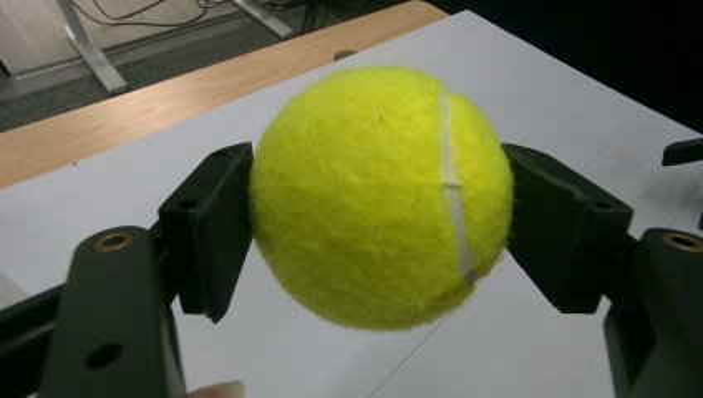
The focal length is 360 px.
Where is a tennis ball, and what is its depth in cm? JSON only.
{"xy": [382, 184], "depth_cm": 6.1}
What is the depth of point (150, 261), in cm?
6.7
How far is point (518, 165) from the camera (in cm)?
9.4
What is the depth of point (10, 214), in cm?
27.6
